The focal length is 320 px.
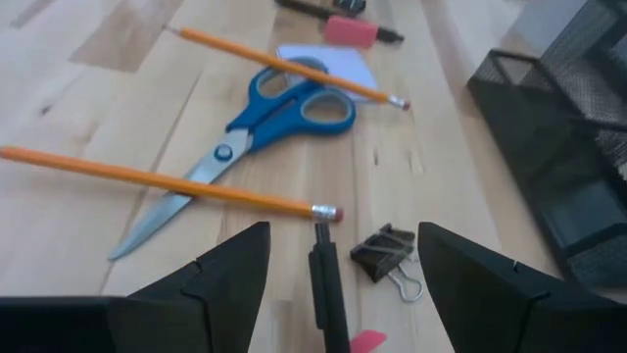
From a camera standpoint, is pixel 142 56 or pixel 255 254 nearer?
pixel 255 254

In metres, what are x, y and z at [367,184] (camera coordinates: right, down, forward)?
(0.036, 0.005, 0.213)

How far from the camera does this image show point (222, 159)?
19.2 centimetres

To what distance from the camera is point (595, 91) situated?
27.1 cm

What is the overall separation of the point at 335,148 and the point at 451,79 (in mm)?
168

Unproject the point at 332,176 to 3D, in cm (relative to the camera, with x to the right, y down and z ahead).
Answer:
(1.2, -0.1, 21.2)

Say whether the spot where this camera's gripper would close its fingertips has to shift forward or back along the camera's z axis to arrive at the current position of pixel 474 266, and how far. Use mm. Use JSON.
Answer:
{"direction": "back", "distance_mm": 35}

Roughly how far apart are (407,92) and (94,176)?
0.247 m

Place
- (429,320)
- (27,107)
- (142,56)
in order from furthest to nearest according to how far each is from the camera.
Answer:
(142,56), (27,107), (429,320)

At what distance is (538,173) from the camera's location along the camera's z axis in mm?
232

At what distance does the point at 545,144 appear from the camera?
22.1cm

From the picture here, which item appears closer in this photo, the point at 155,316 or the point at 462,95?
the point at 155,316

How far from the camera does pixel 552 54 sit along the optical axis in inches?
11.29

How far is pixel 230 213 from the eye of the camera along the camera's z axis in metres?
0.180

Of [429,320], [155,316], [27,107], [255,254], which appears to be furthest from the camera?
[27,107]

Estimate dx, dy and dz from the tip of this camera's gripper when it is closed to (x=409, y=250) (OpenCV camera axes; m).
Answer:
(0.042, 0.022, 0.068)

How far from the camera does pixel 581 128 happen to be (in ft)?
0.734

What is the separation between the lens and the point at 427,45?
348 mm

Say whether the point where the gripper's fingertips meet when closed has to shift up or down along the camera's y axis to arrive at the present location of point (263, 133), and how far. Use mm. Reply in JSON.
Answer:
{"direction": "up", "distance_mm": 47}

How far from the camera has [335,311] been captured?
0.123 meters

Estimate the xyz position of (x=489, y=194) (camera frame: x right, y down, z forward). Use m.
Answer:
(0.128, 0.012, 0.232)

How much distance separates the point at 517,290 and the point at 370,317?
0.368 ft

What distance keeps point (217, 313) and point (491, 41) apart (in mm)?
448

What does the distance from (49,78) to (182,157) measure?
0.112 m

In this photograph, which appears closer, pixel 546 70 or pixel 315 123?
pixel 315 123

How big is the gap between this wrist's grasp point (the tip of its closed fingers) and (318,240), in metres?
0.031

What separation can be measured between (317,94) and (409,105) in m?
0.076
